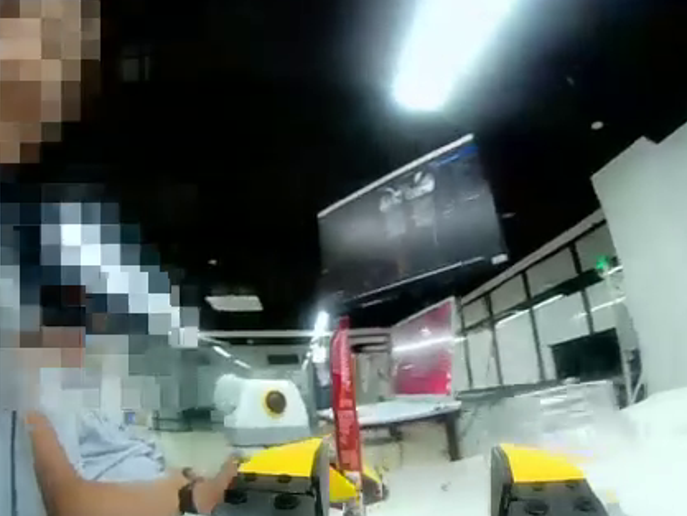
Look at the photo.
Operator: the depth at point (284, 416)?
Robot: Around 30.3 centimeters.
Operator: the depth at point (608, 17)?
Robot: Around 123.9 centimeters.
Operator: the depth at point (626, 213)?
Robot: Around 219.8 centimeters.
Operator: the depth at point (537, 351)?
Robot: Around 401.5 centimeters.
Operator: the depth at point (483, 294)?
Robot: Around 524.3 centimeters.
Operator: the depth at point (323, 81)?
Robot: Around 202.6 centimeters.
